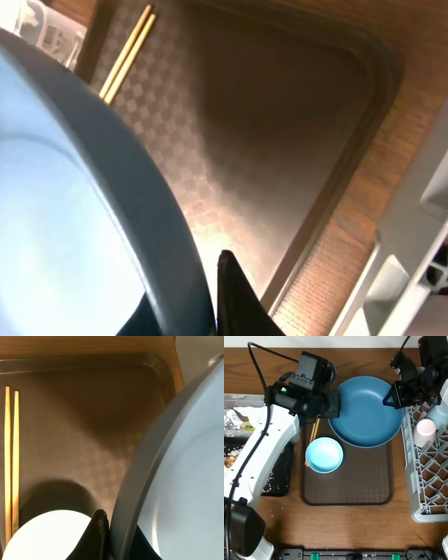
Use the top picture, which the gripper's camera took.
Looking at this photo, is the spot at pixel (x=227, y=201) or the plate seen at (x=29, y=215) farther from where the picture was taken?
the spot at pixel (x=227, y=201)
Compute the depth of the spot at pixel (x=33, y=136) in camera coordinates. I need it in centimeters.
10.6 centimeters
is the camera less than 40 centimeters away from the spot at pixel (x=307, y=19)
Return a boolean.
true
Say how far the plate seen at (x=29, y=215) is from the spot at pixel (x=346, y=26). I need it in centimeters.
25.3 centimeters
